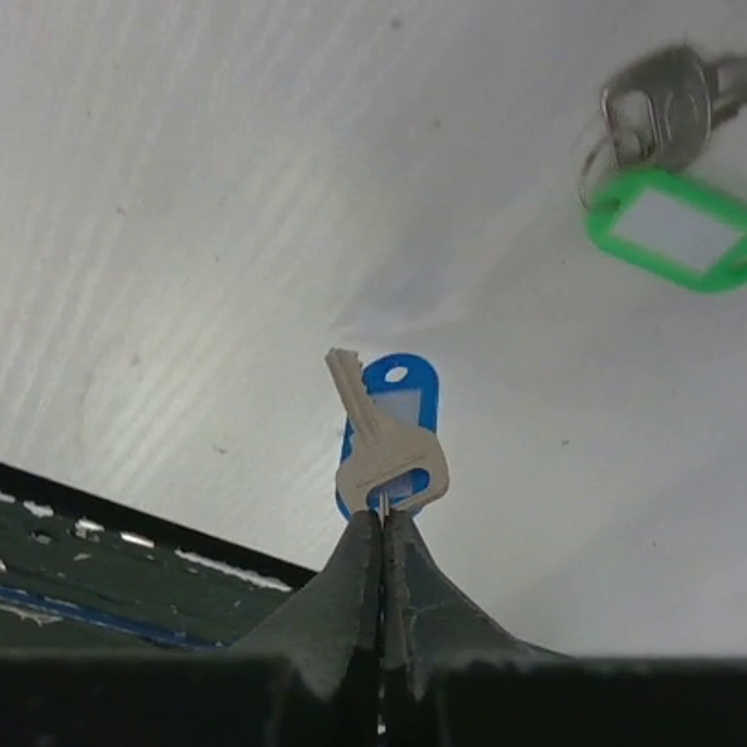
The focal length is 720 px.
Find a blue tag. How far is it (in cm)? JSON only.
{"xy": [399, 380], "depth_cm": 17.6}
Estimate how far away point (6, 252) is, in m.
0.165
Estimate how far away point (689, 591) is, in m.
0.292
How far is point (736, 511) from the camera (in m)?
0.250
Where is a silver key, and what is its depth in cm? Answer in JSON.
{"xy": [390, 448], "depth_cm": 15.9}
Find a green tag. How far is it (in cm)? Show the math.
Position in the image: (663, 221)
Edges: (661, 274), (700, 183)
Size in the image = sqrt((700 - 661)**2 + (274 - 183)**2) = 99 px
True size ~ 2.2 cm
Distance from the camera = focal length * true size / size in the image = 720 * 2.2 / 99 = 16.0 cm
